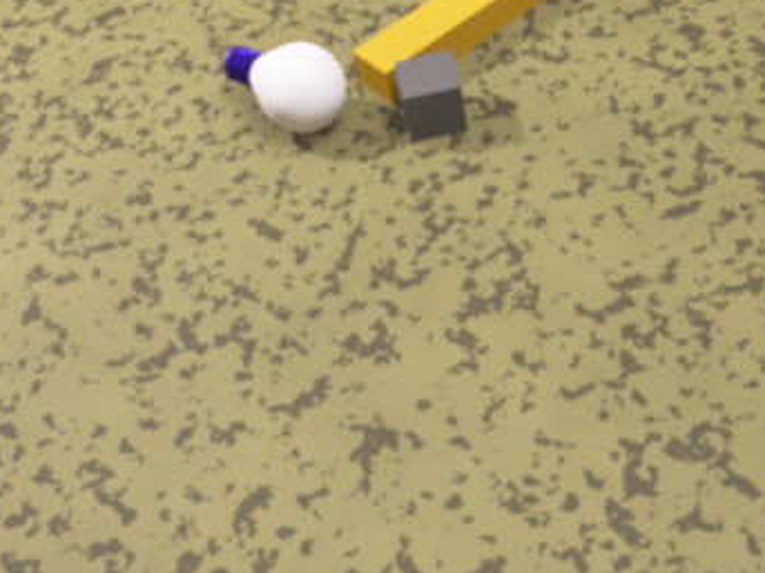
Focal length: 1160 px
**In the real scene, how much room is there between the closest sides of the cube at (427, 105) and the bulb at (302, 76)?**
2.3 centimeters.

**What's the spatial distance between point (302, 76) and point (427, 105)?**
5.4 centimeters.

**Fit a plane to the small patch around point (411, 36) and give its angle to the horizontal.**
1 degree.

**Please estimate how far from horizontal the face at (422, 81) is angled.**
1 degree.

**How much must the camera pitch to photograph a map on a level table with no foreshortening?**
41 degrees.

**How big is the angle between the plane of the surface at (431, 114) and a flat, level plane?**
90 degrees.

